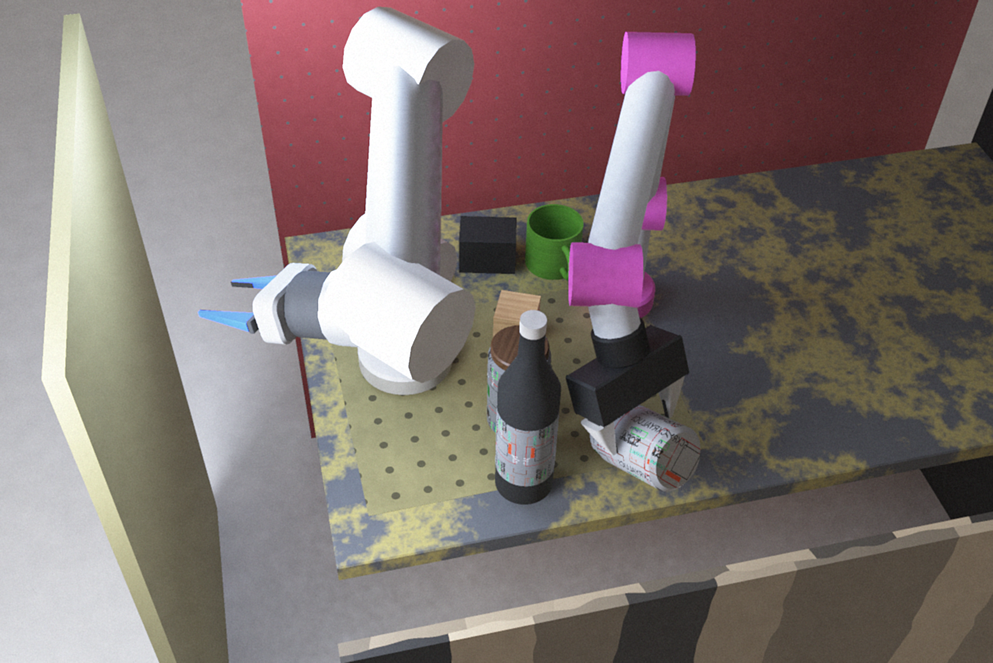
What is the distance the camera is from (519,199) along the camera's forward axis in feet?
6.712

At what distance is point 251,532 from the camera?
7.288 feet

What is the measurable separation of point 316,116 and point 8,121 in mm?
1740

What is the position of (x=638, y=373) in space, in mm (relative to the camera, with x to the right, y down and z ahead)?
(170, 51, 1343)

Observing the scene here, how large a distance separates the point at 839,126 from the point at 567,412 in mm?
925

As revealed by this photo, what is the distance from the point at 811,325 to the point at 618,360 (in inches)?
18.83

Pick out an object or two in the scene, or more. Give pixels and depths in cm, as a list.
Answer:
- bottle [527,418]: 131.4 cm
- jar [653,449]: 135.0 cm

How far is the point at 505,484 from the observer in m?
1.424

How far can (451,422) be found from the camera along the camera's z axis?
1.531 metres

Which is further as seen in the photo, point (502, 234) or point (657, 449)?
point (502, 234)

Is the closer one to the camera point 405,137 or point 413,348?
point 413,348

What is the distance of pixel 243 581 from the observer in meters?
2.145

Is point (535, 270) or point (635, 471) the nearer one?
point (635, 471)

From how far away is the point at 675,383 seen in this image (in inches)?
55.13

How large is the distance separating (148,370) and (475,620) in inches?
29.63

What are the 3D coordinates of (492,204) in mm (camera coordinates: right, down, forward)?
(-8, -232, 2040)

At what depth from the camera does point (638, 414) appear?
1.406 metres

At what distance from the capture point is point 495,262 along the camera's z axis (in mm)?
1723
